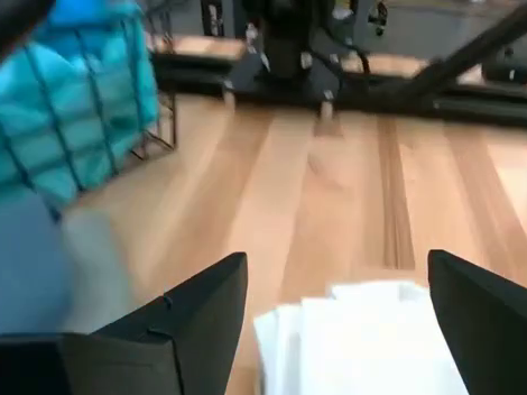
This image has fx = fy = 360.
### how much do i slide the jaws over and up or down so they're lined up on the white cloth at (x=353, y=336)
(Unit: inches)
Before approaching the white cloth at (x=353, y=336), the arm must first move 0.5 inches right and 3.1 inches down.

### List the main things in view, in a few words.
Gripper fingers, white cloth, wooden table, wire basket with teal contents

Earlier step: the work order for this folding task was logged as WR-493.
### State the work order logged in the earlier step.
WR-493

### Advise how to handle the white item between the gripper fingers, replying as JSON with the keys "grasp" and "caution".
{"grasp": "pinch a raised fold or edge between the fingers", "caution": "avoid pressing the fingertips hard into the tabletop"}

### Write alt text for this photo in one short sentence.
A black gripper reaches toward white fabric on a wooden tabletop, with a dark wire basket at the left.

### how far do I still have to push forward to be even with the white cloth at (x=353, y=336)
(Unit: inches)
Depth-wise, along the approach, the white cloth at (x=353, y=336) lies in front of the fingers by 2.5 inches.

